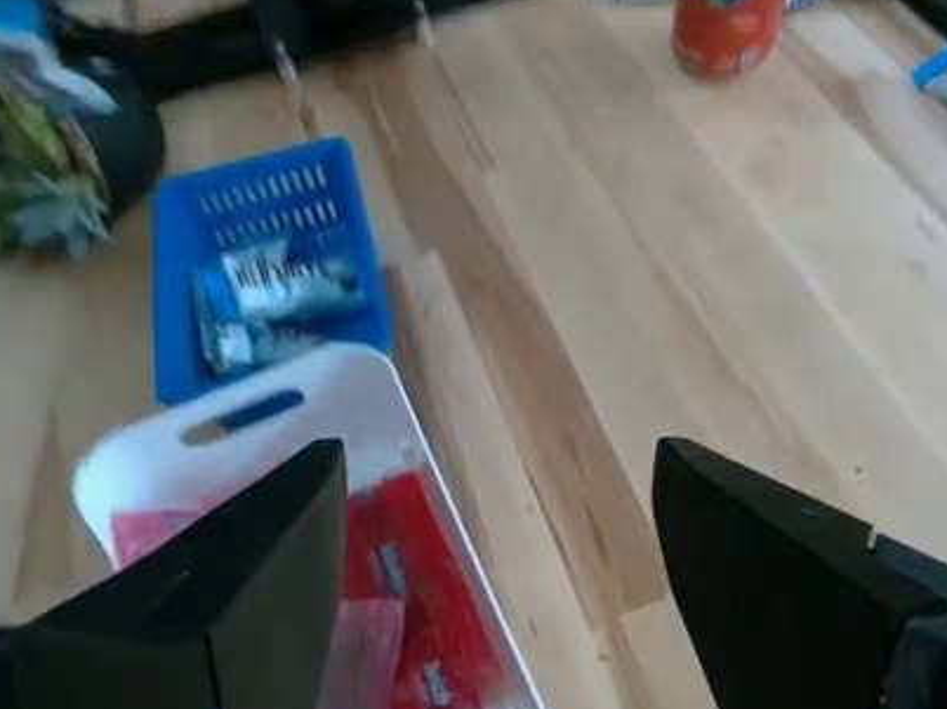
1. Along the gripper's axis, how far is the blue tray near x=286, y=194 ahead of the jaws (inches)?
14.1 inches
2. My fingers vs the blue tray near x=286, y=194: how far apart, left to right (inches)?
4.0 inches left
